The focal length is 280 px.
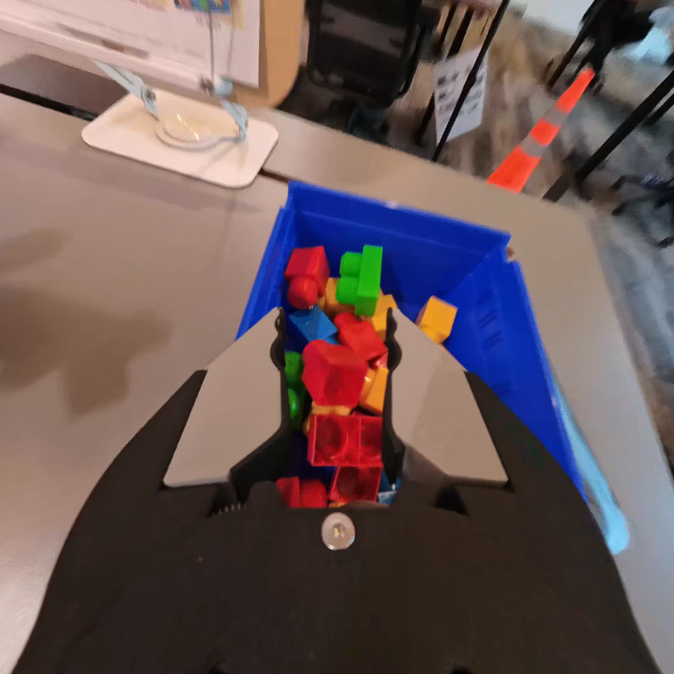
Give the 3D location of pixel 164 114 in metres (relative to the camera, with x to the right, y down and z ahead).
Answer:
(-0.253, -0.327, 0.416)

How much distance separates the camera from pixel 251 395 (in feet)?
0.271

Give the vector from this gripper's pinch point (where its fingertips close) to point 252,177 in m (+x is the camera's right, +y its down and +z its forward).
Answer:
(-0.117, -0.206, 0.237)

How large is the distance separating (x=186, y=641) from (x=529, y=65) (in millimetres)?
5184

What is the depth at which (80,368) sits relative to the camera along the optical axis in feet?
0.792

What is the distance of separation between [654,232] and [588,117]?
1768 mm

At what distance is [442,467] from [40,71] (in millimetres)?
724

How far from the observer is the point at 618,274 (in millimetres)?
1734

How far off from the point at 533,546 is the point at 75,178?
506 millimetres

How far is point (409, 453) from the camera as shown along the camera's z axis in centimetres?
6.8

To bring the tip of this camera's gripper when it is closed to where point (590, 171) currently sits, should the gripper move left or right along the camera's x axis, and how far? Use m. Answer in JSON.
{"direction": "right", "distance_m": 1.901}

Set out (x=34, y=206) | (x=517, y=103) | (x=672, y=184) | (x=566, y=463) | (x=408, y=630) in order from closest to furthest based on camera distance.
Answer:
(x=408, y=630)
(x=566, y=463)
(x=34, y=206)
(x=672, y=184)
(x=517, y=103)

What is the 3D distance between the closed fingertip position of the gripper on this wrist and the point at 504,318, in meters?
0.171

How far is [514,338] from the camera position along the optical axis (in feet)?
0.743

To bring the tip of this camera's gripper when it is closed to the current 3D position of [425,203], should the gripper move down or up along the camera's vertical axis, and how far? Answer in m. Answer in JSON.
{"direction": "up", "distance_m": 0.194}

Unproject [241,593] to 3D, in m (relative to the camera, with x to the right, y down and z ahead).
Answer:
(-0.014, 0.039, 0.043)

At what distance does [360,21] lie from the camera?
1276 millimetres

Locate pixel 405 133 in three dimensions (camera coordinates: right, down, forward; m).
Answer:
(0.505, -1.493, 2.079)

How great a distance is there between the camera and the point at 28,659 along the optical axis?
40 mm

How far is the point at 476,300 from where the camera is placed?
28.9 centimetres

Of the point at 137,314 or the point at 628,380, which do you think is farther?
the point at 628,380

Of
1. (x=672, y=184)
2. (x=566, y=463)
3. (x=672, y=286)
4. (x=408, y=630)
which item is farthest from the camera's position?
(x=672, y=184)

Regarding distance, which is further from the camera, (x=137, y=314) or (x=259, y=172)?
(x=259, y=172)

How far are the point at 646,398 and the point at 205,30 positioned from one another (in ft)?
6.469

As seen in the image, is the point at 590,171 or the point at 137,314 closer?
the point at 137,314

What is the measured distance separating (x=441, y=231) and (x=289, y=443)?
261mm

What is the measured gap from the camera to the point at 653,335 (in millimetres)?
1533
